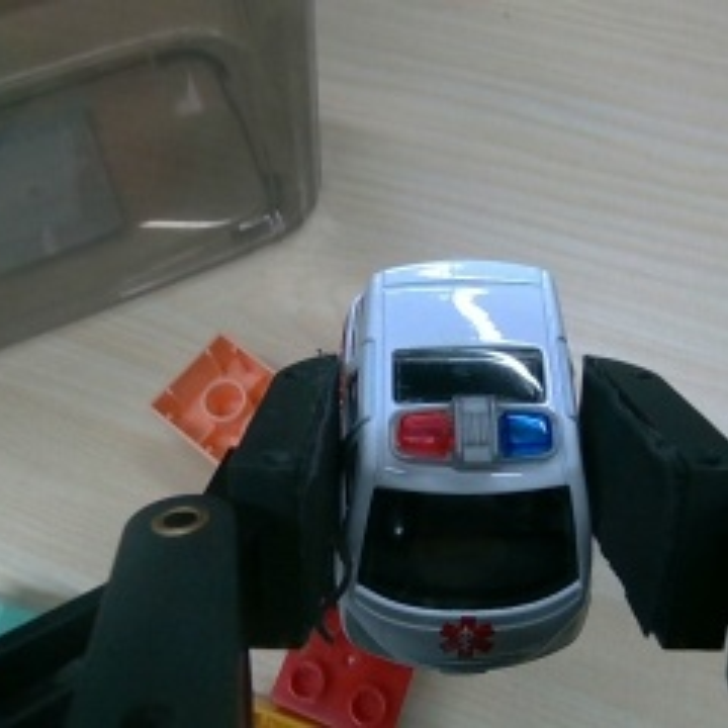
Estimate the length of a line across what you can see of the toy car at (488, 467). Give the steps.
Actual size: about 2.8 cm
Edges: (347, 467), (580, 467)
Apparent size = 580 - 347 = 233 px
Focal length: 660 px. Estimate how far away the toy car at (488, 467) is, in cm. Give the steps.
Depth = focal length * actual size / apparent size = 660 * 2.8 / 233 = 7.9 cm
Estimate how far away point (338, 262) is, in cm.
23.9
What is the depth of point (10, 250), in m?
0.216
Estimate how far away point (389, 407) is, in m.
0.079
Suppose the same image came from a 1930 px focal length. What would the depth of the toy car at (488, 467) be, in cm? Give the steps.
Depth = focal length * actual size / apparent size = 1930 * 2.8 / 233 = 23.2 cm
